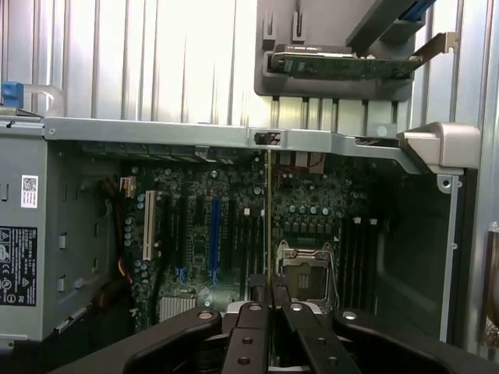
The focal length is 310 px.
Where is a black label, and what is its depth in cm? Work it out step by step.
Position in the image: (18, 241)
Edges: (18, 227), (18, 305)
Size in pixels = 305 - 227 = 78 px
Actual size ≈ 6.3 cm
Depth = focal length · actual size / size in pixels = 310 · 6.3 / 78 = 25.0 cm
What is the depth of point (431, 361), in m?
0.077
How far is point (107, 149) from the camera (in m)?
0.278
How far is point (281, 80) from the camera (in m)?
0.373
